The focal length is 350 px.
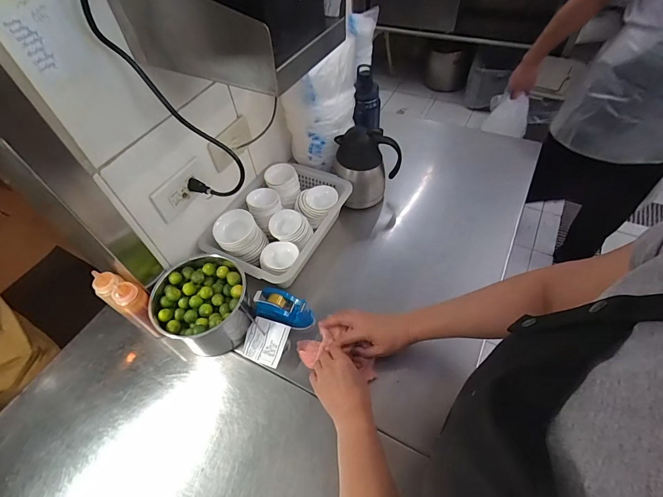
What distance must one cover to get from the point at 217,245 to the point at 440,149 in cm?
74.8

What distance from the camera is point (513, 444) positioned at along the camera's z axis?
24.0cm

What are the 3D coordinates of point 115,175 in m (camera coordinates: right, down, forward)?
(-0.430, -0.145, 0.697)

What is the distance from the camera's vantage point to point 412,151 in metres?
1.095

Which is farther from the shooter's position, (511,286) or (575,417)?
(511,286)

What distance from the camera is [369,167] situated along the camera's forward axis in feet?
2.684

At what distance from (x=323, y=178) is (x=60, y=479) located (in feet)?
2.468

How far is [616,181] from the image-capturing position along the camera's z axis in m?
1.375

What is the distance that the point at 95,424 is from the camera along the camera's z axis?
63.2 centimetres

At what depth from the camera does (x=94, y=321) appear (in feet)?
2.514

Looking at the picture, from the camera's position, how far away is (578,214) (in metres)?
1.498

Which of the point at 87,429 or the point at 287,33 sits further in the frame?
the point at 87,429

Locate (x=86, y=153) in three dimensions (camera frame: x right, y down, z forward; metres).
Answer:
(-0.350, -0.135, 0.500)

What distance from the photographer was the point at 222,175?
2.481ft

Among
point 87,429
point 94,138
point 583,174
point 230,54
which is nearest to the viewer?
point 230,54

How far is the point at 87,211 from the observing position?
53.0 centimetres

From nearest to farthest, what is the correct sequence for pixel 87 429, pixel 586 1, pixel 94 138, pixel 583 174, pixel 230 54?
pixel 230 54
pixel 94 138
pixel 87 429
pixel 586 1
pixel 583 174

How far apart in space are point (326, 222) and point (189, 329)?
35.9 centimetres

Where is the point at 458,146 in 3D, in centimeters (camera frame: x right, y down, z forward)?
(39.4, -31.9, 109.0)

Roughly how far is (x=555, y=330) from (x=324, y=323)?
1.420ft

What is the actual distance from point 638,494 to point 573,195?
1.549 meters

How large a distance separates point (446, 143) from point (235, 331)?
82.9 centimetres
